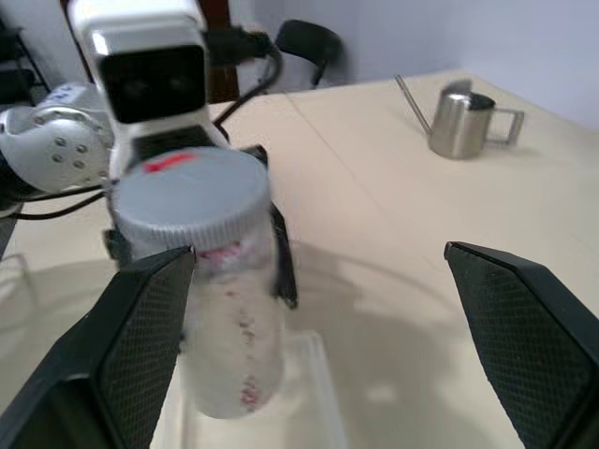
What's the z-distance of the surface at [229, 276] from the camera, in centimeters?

12.1 centimeters.

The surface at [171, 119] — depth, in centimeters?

16.0 centimeters.

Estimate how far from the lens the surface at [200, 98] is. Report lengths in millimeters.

159 millimeters.

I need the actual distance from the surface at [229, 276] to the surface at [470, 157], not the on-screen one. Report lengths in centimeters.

48.1 centimeters.

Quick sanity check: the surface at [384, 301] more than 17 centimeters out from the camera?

Yes.

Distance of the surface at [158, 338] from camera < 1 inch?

No.

